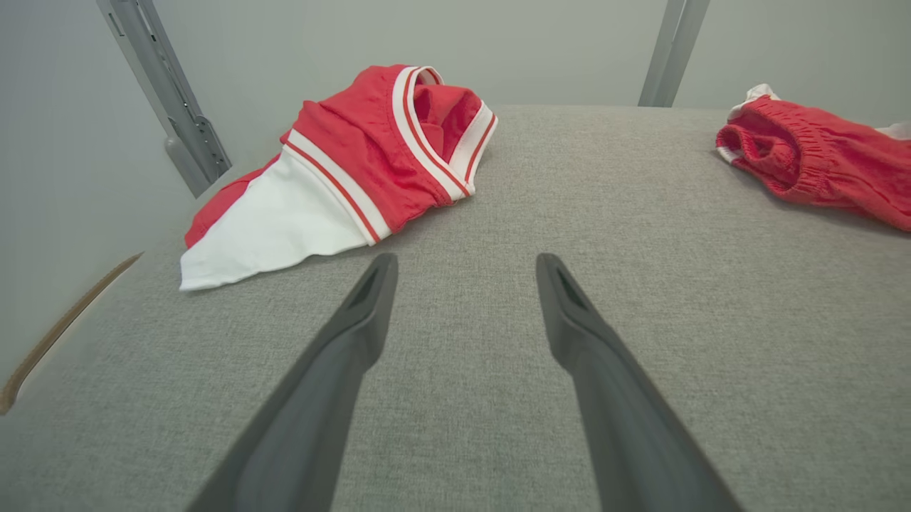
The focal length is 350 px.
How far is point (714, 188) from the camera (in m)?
0.273
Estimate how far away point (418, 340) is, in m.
0.190
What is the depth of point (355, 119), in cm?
24.9
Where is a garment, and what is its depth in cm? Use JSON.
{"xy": [384, 144], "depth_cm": 24.3}
